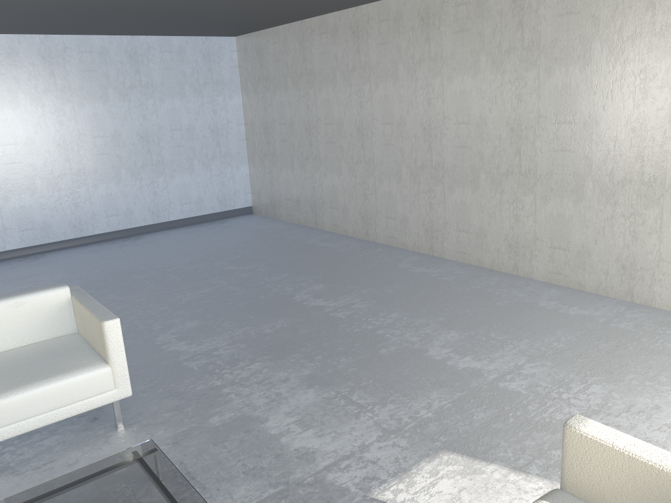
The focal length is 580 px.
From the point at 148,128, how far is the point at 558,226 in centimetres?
529

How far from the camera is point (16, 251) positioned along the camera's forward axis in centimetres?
684

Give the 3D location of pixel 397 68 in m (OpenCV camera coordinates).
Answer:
(0.61, -1.81, 5.74)

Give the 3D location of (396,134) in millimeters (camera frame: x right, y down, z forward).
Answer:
(620, -1196, 5943)

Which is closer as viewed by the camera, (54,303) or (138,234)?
(54,303)

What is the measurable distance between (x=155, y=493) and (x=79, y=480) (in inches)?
14.0

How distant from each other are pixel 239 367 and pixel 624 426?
2181 mm

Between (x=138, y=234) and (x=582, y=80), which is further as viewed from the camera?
(x=138, y=234)

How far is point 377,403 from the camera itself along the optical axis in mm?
3130

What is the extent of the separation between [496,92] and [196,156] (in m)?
4.52

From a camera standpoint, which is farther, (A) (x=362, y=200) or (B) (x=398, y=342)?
(A) (x=362, y=200)

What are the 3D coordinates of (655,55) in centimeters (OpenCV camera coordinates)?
(212, -130, 385)

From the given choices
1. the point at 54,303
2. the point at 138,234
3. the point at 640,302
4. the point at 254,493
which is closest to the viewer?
the point at 254,493

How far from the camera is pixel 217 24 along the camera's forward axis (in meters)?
6.71

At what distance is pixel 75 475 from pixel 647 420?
261 cm

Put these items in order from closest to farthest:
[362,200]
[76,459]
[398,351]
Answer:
1. [76,459]
2. [398,351]
3. [362,200]

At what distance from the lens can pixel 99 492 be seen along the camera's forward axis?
88.3 inches

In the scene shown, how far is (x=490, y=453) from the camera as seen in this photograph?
8.67 ft

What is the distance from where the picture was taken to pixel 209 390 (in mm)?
3396

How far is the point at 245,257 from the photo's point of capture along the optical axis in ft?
20.6

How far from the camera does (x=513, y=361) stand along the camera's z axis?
3508 millimetres

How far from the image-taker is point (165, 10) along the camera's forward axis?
554 centimetres

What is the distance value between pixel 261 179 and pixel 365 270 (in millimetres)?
3304
